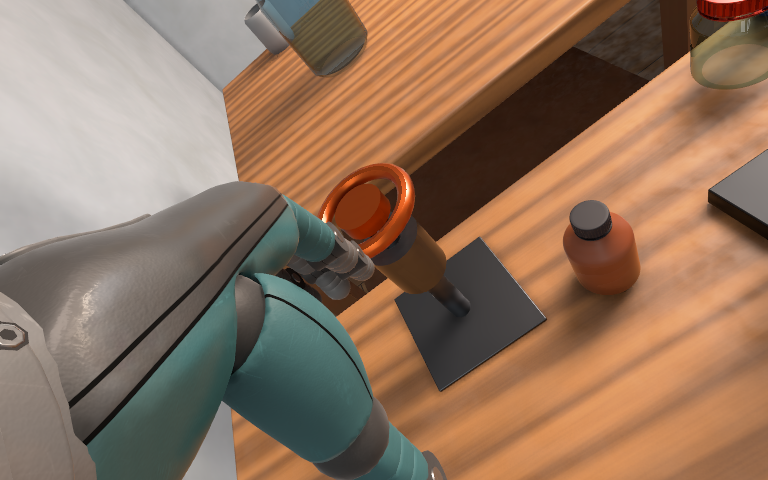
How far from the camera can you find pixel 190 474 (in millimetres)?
981

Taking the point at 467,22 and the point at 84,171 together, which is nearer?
the point at 467,22

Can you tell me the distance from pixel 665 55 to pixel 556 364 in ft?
2.932

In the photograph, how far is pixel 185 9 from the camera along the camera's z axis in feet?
9.718

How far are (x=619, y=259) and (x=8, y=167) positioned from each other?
143.7cm

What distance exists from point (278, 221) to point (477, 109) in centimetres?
76.3

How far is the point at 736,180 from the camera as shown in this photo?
0.444 metres

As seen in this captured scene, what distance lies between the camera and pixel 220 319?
7.3cm

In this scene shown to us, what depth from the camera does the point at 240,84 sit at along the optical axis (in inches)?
59.72

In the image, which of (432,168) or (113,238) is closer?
(113,238)

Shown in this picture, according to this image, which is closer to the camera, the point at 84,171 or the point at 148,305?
the point at 148,305

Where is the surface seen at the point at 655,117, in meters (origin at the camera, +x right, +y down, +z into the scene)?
(0.365, -0.165, 0.561)

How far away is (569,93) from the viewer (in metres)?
1.276

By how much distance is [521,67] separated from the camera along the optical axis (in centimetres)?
78.3

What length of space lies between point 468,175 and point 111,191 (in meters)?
1.193

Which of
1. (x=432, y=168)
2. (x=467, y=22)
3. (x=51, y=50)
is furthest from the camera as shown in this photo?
(x=51, y=50)

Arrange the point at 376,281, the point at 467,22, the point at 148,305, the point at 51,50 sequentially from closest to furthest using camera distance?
the point at 148,305 → the point at 467,22 → the point at 376,281 → the point at 51,50

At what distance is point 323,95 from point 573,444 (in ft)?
3.217

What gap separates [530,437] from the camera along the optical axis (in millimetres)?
447

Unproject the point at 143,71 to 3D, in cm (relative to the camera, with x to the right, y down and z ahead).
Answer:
(-133.4, -93.4, 231.3)

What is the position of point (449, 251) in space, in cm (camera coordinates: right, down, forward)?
(9.9, 1.7, 63.0)

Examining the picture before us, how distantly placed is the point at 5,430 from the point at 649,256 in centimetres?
55.2

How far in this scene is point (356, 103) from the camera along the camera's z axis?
1.003m
